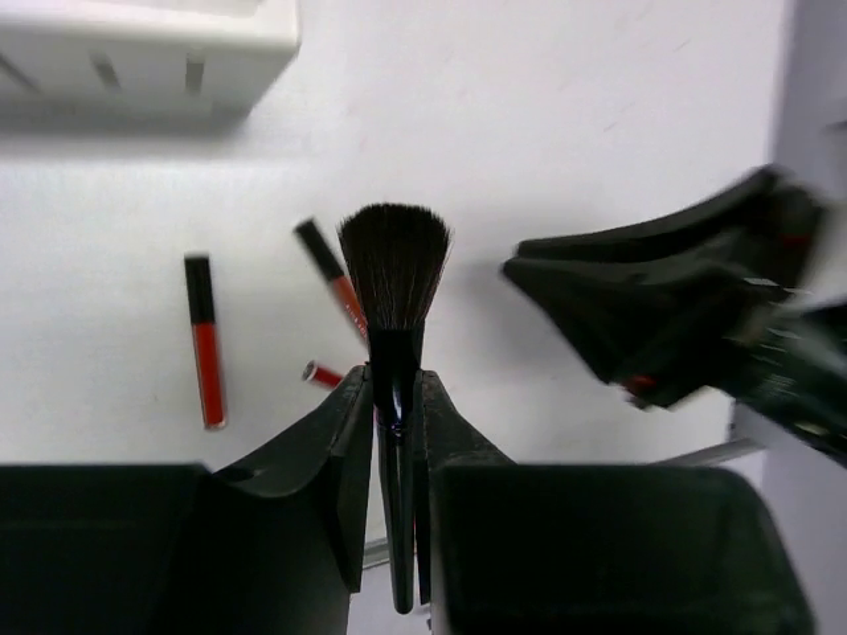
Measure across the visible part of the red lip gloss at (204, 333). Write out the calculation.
Real size ≈ 10.3 cm
Edge pixels: (196, 256), (214, 428)
Apparent size = √((214 − 196)² + (428 − 256)²) = 173 px
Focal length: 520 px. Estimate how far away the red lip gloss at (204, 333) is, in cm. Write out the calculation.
Distance from the camera = focal length × real size ÷ apparent size = 520 × 10.3 ÷ 173 = 31.0 cm
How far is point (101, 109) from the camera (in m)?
0.259
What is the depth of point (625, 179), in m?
0.406
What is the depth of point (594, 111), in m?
0.380
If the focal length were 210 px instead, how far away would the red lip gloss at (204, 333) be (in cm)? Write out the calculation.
Distance from the camera = focal length × real size ÷ apparent size = 210 × 10.3 ÷ 173 = 12.5 cm
